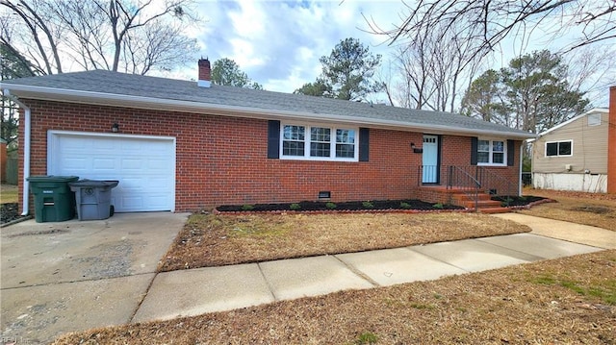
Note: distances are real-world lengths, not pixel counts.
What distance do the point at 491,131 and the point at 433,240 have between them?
7.89 meters

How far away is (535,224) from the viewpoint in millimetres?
6582

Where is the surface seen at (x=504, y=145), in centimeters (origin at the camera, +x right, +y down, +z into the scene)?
(823, -113, 1148)

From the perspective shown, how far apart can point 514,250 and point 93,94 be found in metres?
8.74

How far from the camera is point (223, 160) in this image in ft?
24.6

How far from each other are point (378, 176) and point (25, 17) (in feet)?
69.4

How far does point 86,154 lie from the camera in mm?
6465

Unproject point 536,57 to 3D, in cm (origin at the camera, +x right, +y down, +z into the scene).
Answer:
(483, -244, 580)

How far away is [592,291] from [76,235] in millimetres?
7316

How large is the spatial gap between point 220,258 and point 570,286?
4.17 meters

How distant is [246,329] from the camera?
7.09 ft

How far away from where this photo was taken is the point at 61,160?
632 centimetres

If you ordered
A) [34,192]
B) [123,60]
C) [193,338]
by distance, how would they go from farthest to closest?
[123,60]
[34,192]
[193,338]

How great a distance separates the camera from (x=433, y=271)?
3502 mm

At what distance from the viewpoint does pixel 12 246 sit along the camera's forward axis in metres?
4.15

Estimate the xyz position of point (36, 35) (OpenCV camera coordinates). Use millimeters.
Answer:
(-16281, -8241, 16438)

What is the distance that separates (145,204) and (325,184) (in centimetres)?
496

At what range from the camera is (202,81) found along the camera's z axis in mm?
9172

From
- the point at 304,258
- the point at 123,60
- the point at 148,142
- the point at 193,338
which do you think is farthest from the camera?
the point at 123,60

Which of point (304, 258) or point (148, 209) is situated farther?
point (148, 209)

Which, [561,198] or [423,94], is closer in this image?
[561,198]

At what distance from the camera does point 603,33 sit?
3547mm

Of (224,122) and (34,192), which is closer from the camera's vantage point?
(34,192)
